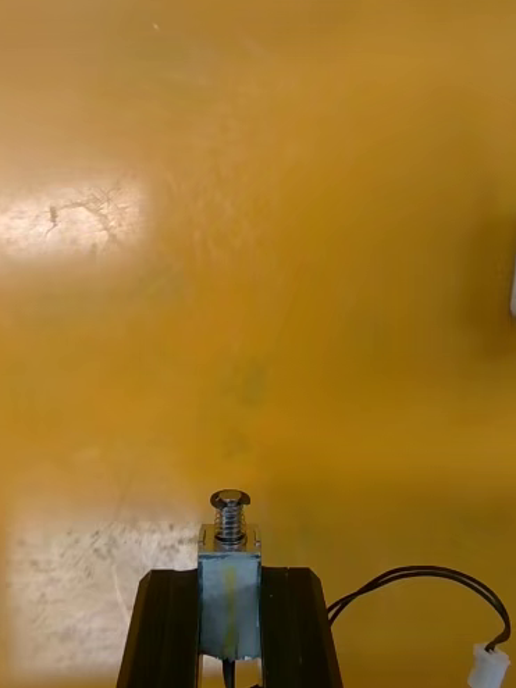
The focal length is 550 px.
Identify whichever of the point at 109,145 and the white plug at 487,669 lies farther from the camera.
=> The white plug at 487,669 lies farther out.
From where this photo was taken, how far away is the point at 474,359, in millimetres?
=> 117 millimetres.
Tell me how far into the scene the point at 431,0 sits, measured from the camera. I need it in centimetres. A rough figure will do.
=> Estimated at 10 centimetres.
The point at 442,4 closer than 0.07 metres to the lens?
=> no
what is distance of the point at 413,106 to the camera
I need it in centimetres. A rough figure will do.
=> Around 10 centimetres.
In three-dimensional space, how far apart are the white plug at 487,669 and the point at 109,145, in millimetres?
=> About 150 millimetres, straight-line.
